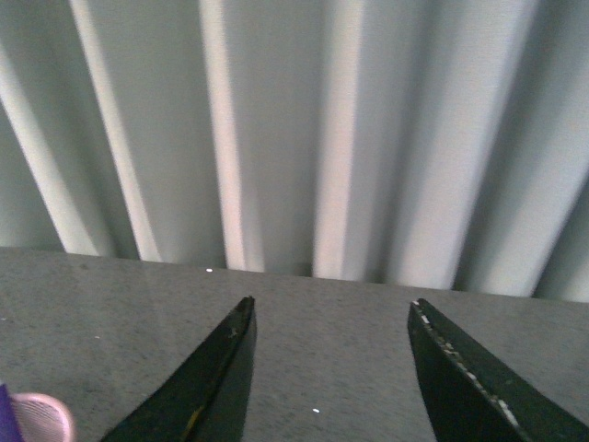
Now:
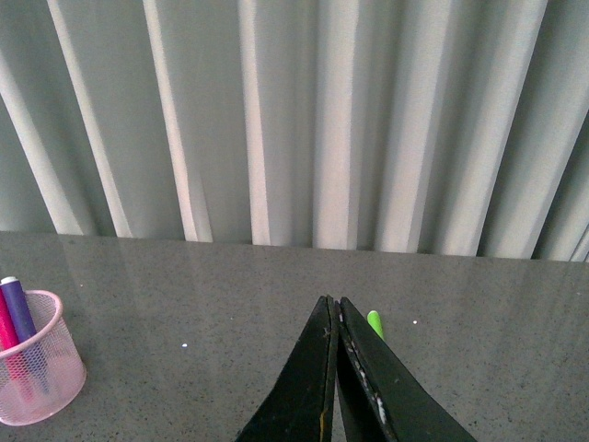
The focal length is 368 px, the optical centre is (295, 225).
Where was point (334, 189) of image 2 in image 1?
[438, 213]
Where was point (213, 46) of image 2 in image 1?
[288, 10]
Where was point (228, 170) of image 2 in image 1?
[290, 182]
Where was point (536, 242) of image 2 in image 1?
out of view
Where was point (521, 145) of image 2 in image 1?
out of view
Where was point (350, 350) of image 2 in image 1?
on the gripper
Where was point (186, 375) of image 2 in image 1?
out of view
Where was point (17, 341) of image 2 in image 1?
out of view
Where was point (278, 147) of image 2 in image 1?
[367, 156]
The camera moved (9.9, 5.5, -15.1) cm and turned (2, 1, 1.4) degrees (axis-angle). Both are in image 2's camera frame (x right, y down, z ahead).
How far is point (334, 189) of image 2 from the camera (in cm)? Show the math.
Same point in image 1: (438, 213)
Lens distortion: small
Without the rotation = (438, 213) rotated by (-2, -1, -1.4) degrees = (430, 222)
Parallax in x = 430 - 334 = 96 px
Pixels from centre = 430 - 295 = 135 px
Depth = (focal length · move right - pixels from centre · move ahead) / parallax = (368 · 9.9 - 135 · (-15.1)) / 96 = (3643.2 - (-2038.5)) / 96 = 5681.7 / 96 = 59.2 cm
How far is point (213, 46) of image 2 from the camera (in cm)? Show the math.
Same point in image 1: (288, 10)
Lens distortion: small
Without the rotation = (288, 10) rotated by (-2, -1, -1.4) degrees = (277, 27)
Parallax in x = 277 - 213 = 64 px
Pixels from centre = 277 - 295 = -18 px
Depth = (focal length · move right - pixels from centre · move ahead) / parallax = (368 · 9.9 - (-18) · (-15.1)) / 64 = (3643.2 - 271.8) / 64 = 3371.4 / 64 = 52.7 cm
